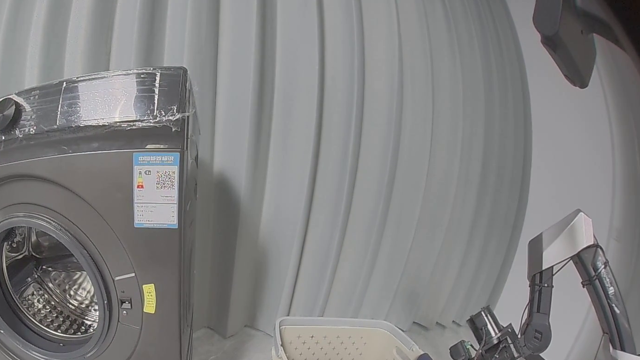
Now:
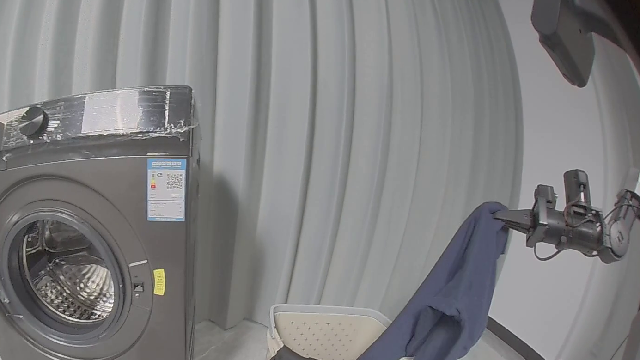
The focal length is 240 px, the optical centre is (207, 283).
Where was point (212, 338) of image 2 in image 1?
[211, 347]
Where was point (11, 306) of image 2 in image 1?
out of view
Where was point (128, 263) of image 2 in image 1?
[113, 276]
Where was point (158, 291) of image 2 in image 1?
[148, 309]
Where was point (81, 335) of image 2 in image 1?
[66, 353]
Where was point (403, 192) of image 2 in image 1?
[413, 193]
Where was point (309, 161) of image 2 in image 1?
[316, 160]
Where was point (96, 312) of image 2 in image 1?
[87, 322]
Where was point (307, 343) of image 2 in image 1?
[315, 358]
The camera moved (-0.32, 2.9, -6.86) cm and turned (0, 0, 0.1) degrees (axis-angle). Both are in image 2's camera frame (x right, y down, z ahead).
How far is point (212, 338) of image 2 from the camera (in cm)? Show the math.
Match in image 1: (211, 347)
Lens distortion: small
Without the rotation = (211, 347) rotated by (0, 0, -0.1) degrees = (211, 347)
Shift in y = 347 − 338 = 9 px, too small to triangulate
Estimated depth ≈ 112.2 cm
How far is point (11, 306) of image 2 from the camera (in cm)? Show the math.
Match in image 1: out of view, so can't triangulate
Estimated depth ≈ 52.6 cm
